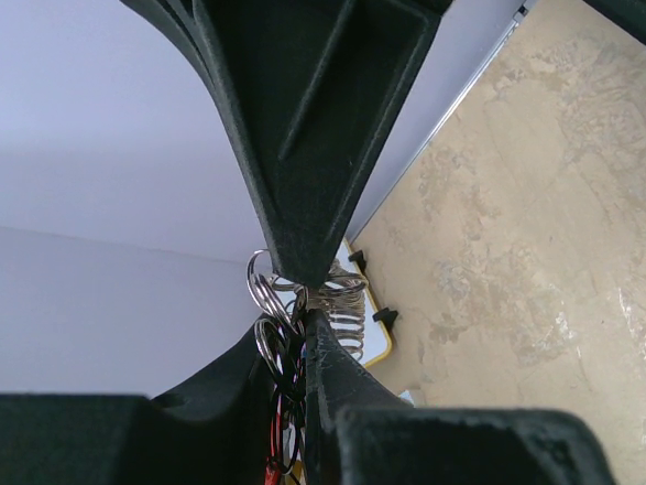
> What's the camera depth reading for the point at (174, 333)? I need it in millimeters.
782 millimeters
> Measure the straight-line distance from the point at (174, 333) to the point at (160, 324). I need it in millimeters.
31 millimeters
> what is distance of the point at (160, 324) to the camera
I need it in millimeters.
780 millimeters
> Q: distance between the point at (486, 131) and the point at (459, 334)? I need it in millimeters.
285 millimeters
> Verify: the point at (486, 131) has smaller depth from the camera than the point at (230, 75).
no
> How far does the camera sit from the point at (459, 334)? I need it in millimeters.
584 millimeters
